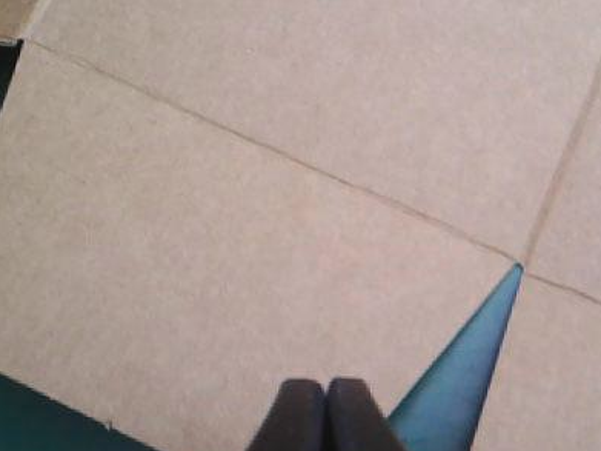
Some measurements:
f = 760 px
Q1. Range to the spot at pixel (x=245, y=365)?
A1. 21.7cm

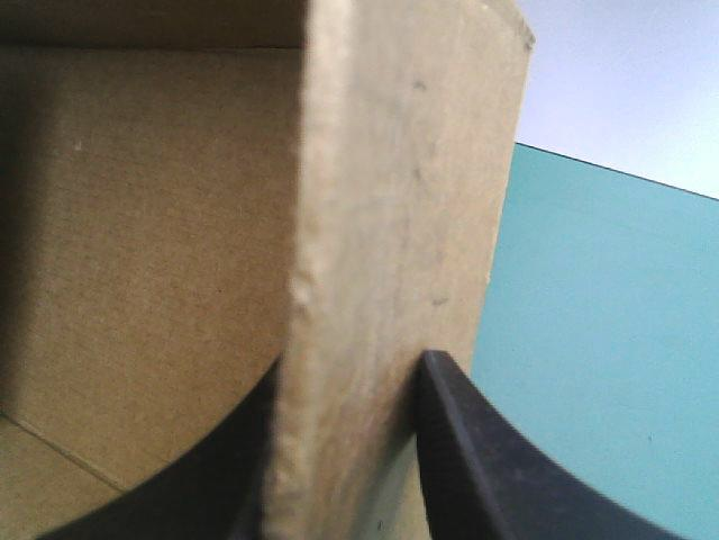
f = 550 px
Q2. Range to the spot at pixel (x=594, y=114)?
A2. 52.3cm

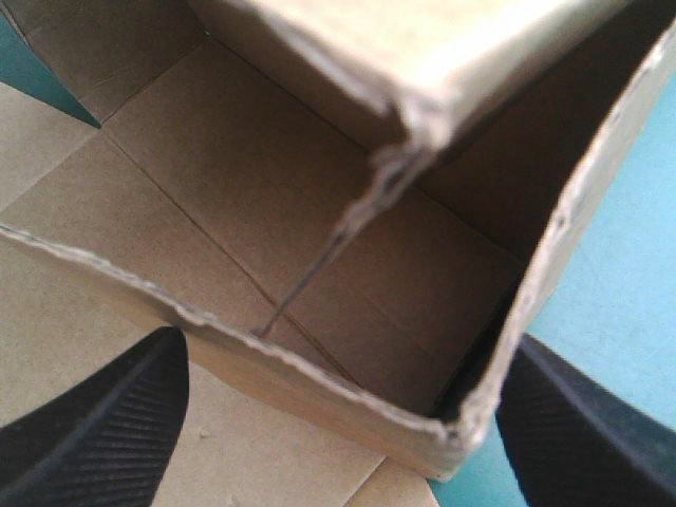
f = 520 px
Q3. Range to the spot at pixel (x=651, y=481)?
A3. 6.6cm

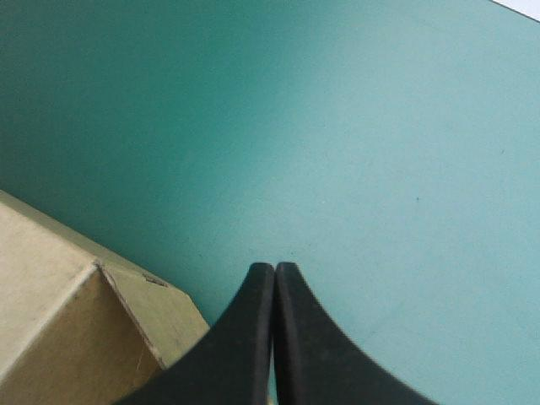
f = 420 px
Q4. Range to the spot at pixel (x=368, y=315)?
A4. 33.4cm

